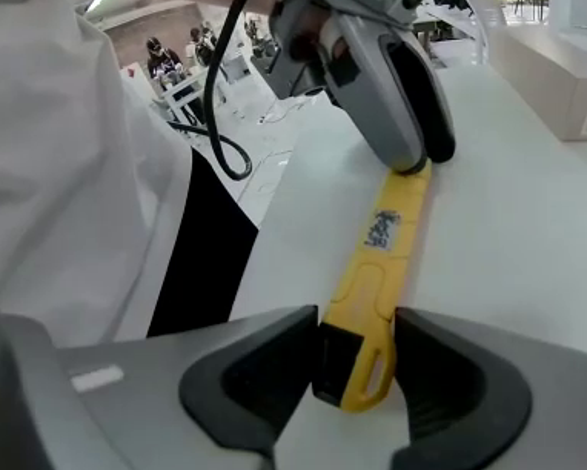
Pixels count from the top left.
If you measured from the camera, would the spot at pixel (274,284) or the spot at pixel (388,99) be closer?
I'd say the spot at pixel (388,99).
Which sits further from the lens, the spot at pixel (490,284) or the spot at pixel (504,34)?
The spot at pixel (504,34), by depth.
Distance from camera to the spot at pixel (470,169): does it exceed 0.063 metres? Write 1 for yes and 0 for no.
1
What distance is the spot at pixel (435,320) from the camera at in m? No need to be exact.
Looks like 0.07 metres.
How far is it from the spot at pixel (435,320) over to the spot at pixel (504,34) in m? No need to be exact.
Straight line: 0.33 metres.
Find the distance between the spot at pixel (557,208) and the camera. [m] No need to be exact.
0.08 metres or so.
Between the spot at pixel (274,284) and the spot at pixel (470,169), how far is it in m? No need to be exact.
My estimate is 0.17 metres.
